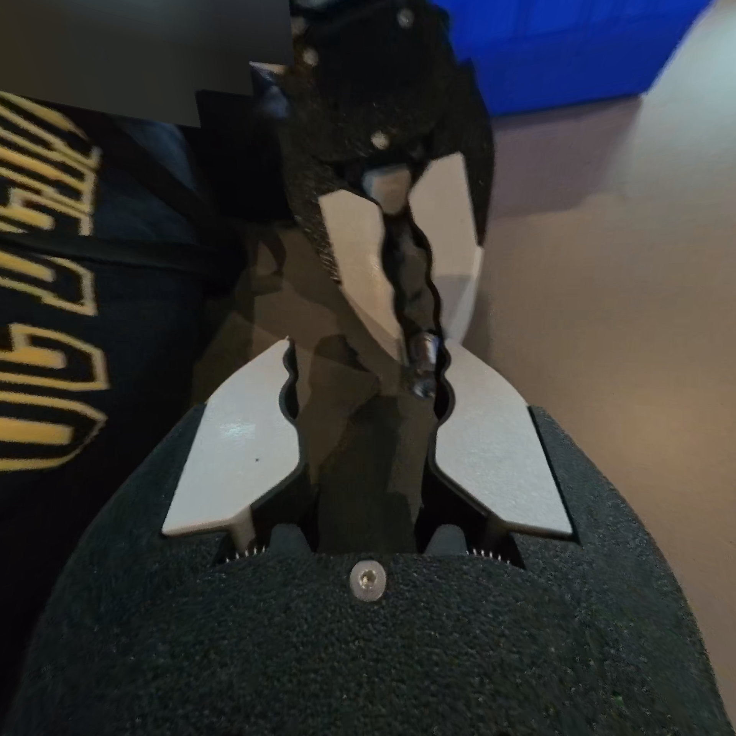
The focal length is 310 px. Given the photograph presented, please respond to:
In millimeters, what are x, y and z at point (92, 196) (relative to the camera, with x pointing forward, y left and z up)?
(129, 115, 72)

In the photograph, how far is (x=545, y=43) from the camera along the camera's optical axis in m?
0.235

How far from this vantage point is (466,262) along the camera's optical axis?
0.145 m

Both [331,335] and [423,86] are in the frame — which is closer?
[423,86]

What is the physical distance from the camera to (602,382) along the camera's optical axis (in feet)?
0.533

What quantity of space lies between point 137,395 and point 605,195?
0.312 meters

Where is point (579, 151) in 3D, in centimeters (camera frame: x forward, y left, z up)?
(24.7, -17.0, 17.3)

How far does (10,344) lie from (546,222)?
27.8cm

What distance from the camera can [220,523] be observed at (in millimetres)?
60

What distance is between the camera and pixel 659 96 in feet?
0.893

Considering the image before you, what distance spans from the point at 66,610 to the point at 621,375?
0.217 metres

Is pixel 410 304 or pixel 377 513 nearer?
pixel 377 513

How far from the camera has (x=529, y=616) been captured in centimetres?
4.4

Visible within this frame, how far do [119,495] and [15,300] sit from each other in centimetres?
7.9

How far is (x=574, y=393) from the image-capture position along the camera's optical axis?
161mm

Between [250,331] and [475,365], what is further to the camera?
[250,331]

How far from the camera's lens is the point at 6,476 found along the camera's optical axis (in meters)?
0.082
